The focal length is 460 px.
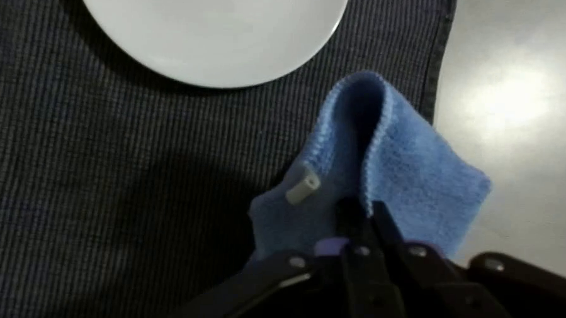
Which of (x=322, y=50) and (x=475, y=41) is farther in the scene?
(x=475, y=41)

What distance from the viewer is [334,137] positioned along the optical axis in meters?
0.162

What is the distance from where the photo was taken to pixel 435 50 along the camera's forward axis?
0.884 ft

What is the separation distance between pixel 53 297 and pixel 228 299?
15.0cm

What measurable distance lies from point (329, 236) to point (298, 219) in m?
0.013

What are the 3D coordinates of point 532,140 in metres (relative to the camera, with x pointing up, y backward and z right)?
(0.011, -0.280, 0.151)

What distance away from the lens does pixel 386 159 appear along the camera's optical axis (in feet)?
0.520

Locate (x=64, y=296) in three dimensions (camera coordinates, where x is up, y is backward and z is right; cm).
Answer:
(-6.5, -21.4, -10.3)

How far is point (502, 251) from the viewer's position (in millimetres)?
268

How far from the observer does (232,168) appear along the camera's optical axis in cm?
23.7

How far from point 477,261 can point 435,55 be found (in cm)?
17.4

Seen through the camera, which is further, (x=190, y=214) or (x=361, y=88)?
(x=190, y=214)

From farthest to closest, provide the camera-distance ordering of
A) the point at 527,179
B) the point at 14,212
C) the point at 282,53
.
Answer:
the point at 527,179 > the point at 282,53 > the point at 14,212

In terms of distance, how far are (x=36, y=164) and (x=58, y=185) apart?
1.4cm

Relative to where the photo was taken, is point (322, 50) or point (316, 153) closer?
point (316, 153)

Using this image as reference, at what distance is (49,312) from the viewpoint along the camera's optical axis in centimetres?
21.2

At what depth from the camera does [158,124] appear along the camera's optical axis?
0.232 m

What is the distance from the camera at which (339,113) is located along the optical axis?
16.2 centimetres

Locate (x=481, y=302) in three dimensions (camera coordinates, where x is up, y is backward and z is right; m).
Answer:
(-0.030, -0.096, 0.042)

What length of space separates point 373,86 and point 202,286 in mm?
134

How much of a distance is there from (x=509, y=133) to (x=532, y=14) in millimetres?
77

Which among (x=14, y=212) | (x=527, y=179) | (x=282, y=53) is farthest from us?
(x=527, y=179)

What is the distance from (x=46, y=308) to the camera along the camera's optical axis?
8.35 inches
